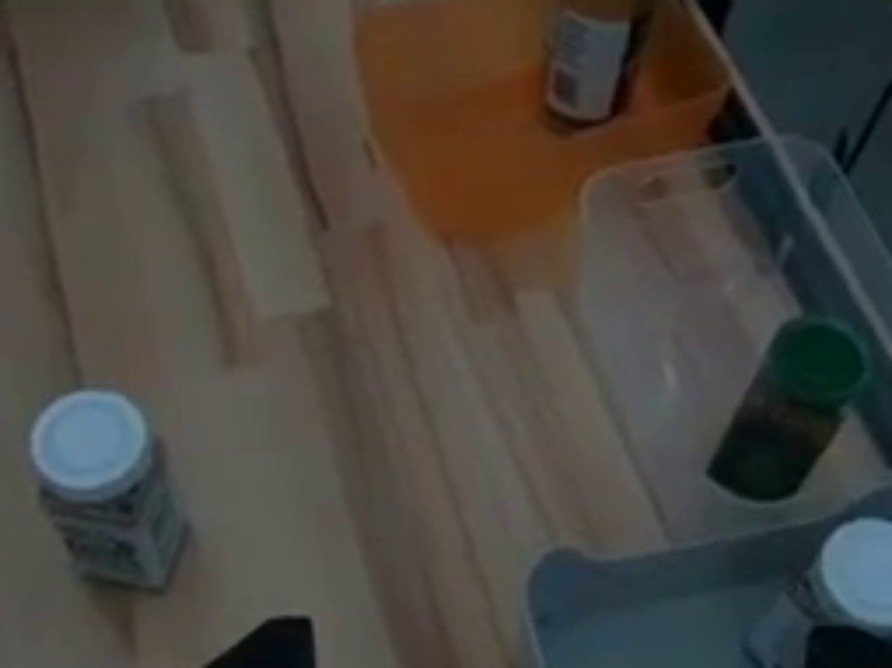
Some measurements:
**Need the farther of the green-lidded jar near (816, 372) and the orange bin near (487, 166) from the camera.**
orange bin

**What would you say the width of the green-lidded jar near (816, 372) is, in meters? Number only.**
0.042

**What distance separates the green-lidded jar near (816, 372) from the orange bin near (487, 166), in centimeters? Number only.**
26.1

